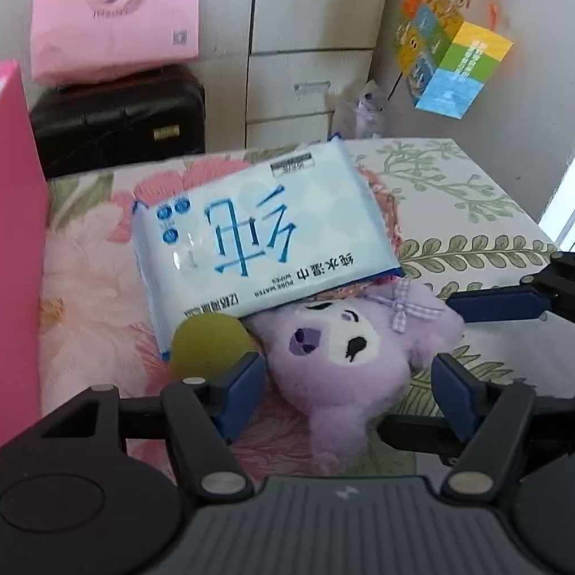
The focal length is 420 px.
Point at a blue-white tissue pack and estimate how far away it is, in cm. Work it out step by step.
Pixel: (293, 226)
Endpoints: (144, 282), (375, 200)
Size in pixels = sqrt((375 - 144)**2 + (282 - 200)**2) = 245 px
True size ~ 12.1 cm
Depth = focal length * true size / size in pixels = 420 * 12.1 / 245 = 20.7 cm
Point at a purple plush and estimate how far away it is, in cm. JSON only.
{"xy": [340, 358], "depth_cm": 17.0}
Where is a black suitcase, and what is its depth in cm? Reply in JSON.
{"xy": [149, 116], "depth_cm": 64.2}
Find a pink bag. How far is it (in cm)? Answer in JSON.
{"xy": [114, 4], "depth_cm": 54.7}
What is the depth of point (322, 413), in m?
0.157
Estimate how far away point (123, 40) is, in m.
0.581
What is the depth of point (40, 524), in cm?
3.9
